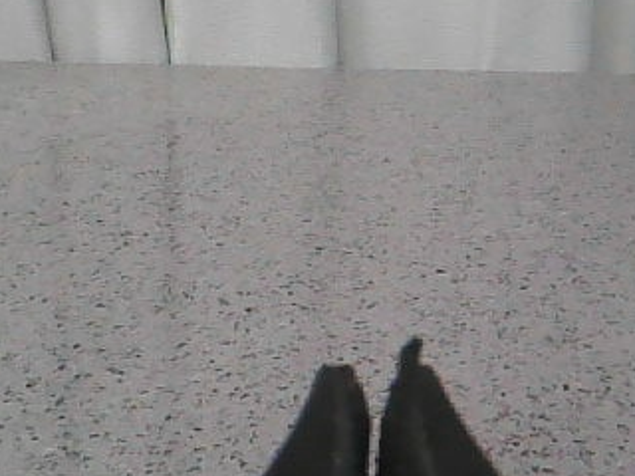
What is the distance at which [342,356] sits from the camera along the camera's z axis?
31.3 centimetres

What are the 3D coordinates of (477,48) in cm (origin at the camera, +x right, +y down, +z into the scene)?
(10.1, -11.9, 60.5)

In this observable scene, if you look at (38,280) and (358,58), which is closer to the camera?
(38,280)

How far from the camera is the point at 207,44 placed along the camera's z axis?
24.23 inches

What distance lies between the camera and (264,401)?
293 millimetres

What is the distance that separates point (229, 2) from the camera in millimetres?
602

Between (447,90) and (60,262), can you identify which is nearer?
(60,262)

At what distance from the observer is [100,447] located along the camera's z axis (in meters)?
0.277

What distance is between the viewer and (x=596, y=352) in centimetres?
31.1

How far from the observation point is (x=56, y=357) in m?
0.317

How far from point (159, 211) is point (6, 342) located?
0.105 metres

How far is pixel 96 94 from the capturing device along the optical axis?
0.567 metres

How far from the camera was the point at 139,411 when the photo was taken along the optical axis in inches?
11.45

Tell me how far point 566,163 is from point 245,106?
184 mm

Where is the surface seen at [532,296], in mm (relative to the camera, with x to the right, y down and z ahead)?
(76, 21, 343)

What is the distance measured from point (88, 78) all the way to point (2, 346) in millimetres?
308

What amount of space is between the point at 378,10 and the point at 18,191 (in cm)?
27.6

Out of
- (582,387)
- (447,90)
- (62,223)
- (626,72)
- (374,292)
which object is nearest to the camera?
(582,387)

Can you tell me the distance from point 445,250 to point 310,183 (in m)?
0.089

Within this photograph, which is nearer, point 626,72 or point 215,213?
point 215,213

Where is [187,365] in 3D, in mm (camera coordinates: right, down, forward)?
(-40, 39, 311)

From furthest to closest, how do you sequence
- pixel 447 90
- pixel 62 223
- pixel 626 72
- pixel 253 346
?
pixel 626 72 → pixel 447 90 → pixel 62 223 → pixel 253 346

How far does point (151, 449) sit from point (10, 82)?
1.247ft
